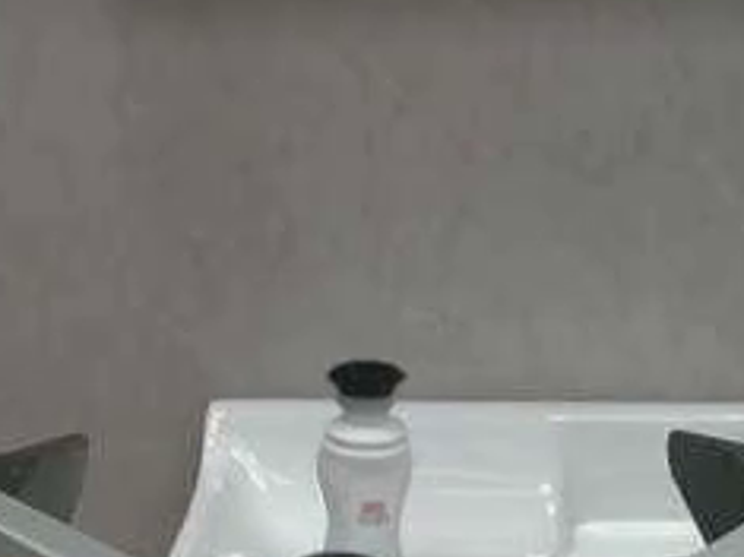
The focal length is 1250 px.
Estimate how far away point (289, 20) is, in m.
0.75
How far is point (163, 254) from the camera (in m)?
0.78
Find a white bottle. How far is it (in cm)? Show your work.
Pixel: (362, 457)
Opposite edges: (318, 462), (409, 462)
Size in pixels = 409 − 318 = 91 px
Actual size ≈ 4.1 cm
Depth = focal length × actual size ÷ size in pixels = 1250 × 4.1 ÷ 91 = 56.3 cm
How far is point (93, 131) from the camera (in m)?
0.77
